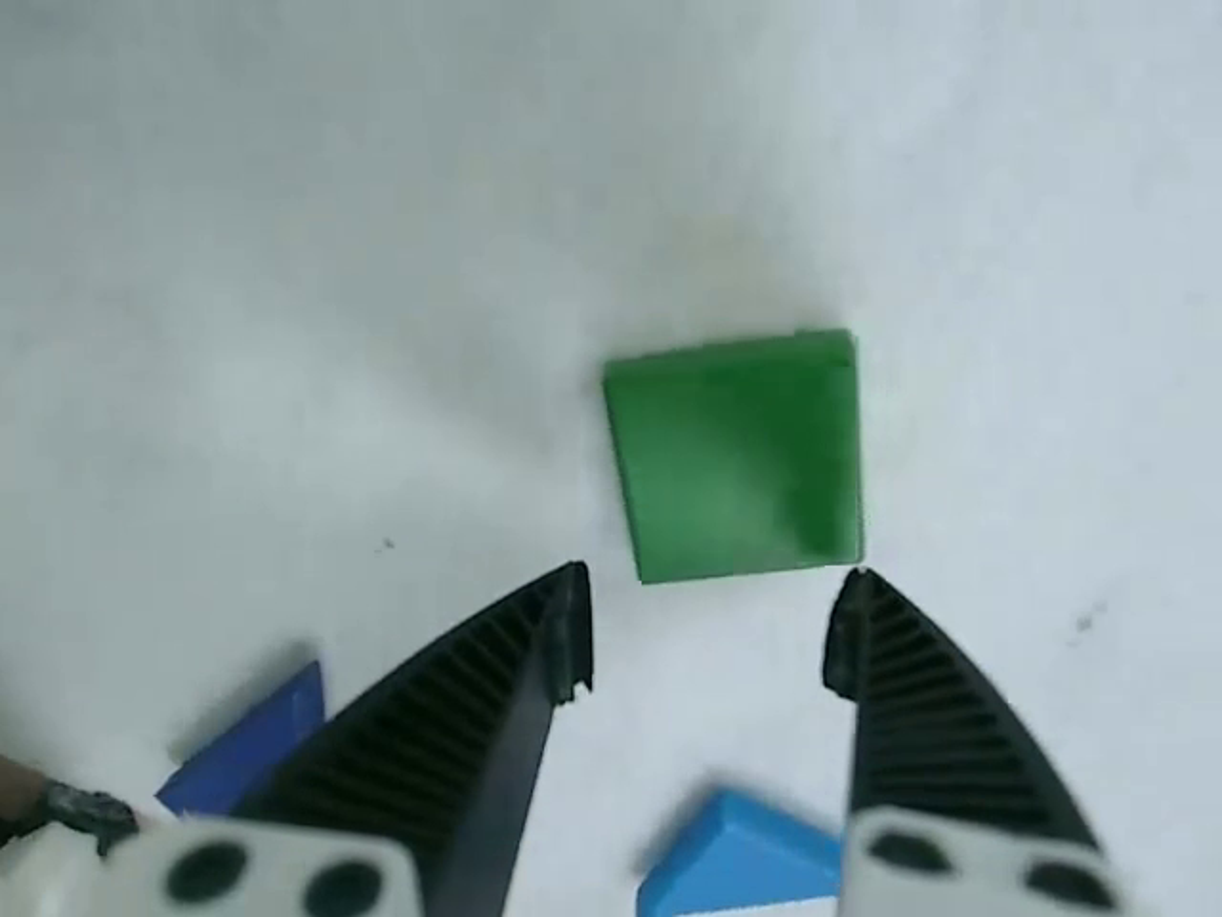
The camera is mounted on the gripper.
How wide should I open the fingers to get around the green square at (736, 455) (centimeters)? 3.8 centimeters.
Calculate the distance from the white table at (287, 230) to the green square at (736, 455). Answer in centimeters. 7.6 centimeters.
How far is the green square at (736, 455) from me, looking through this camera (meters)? 0.137 meters.
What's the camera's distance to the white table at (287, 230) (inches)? 5.1 inches.
